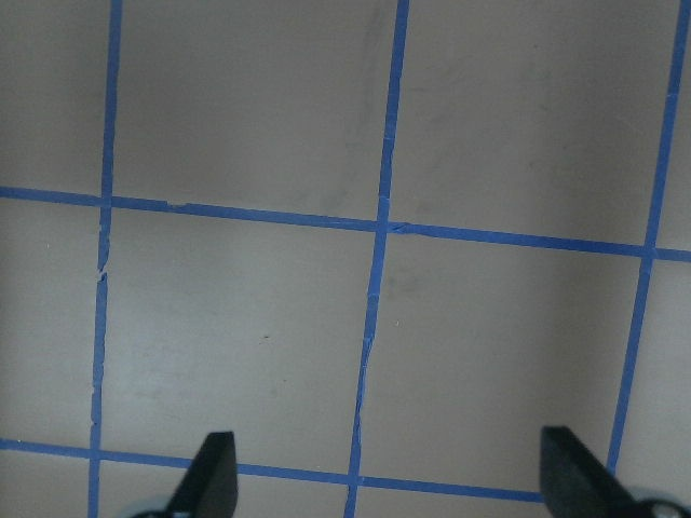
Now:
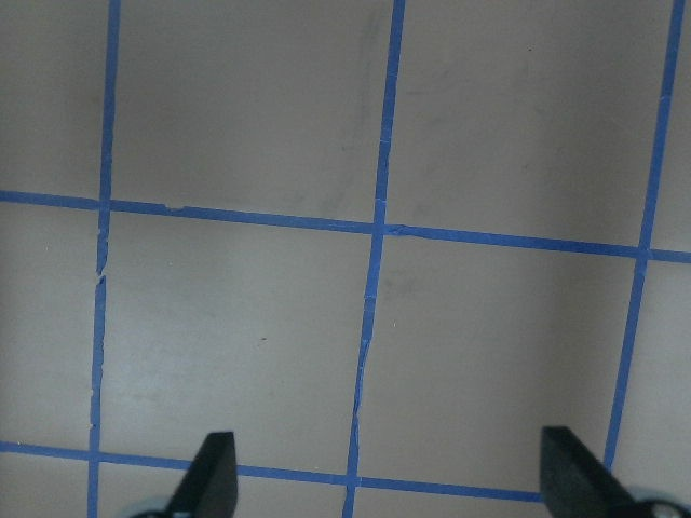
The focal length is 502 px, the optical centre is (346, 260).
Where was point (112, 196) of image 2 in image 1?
[114, 193]
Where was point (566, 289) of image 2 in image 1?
[570, 288]
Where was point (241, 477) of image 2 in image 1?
[241, 476]
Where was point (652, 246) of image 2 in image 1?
[658, 245]
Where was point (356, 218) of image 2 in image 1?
[360, 216]
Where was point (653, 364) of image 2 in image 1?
[658, 364]
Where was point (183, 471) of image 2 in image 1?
[183, 470]
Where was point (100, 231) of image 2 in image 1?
[102, 228]
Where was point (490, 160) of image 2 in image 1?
[495, 157]
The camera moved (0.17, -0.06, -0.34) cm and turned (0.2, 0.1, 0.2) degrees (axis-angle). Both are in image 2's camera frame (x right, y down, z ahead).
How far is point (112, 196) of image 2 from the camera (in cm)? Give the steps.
In image 1: (114, 193)
Lens distortion: small
With the camera's turn undone = (114, 193) rotated by (-0.2, -0.1, -0.2) degrees = (113, 196)
Shift in x = 113 - 112 = 1 px, too small to triangulate
Depth ~ 44.6 cm
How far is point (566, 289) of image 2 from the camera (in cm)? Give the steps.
In image 1: (570, 288)
Lens distortion: small
With the camera's turn undone = (570, 288) rotated by (-0.2, -0.1, -0.2) degrees = (569, 289)
Shift in x = 569 - 566 = 3 px, too small to triangulate
Depth ~ 45.2 cm
